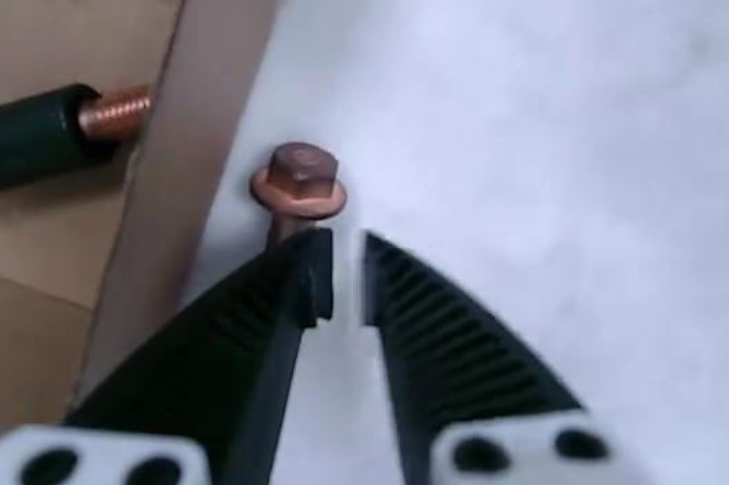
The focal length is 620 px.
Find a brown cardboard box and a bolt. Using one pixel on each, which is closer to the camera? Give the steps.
Brown cardboard box: pixel (14, 262), depth ≈ 15.8 cm
Bolt: pixel (300, 188), depth ≈ 12.8 cm
Depths: 12.8 < 15.8
Answer: bolt
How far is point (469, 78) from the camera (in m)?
0.13
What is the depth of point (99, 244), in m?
0.15
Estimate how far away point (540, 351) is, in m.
0.15
